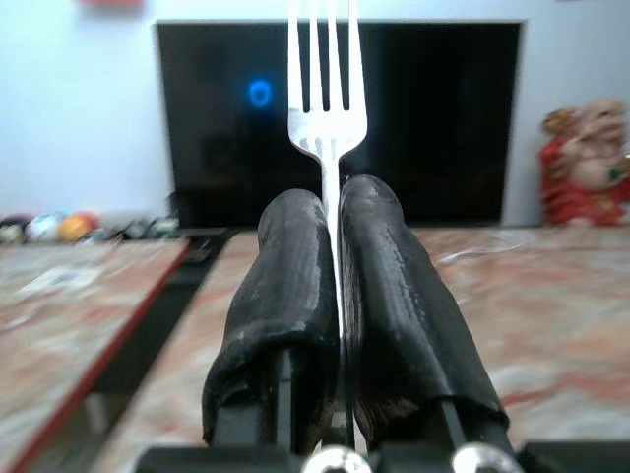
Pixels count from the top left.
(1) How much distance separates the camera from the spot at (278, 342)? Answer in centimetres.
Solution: 6.8 centimeters
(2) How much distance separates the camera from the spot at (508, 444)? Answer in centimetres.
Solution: 7.1 centimeters
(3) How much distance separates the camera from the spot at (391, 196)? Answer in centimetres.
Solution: 9.8 centimeters
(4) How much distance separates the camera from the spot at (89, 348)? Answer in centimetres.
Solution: 51.6 centimeters
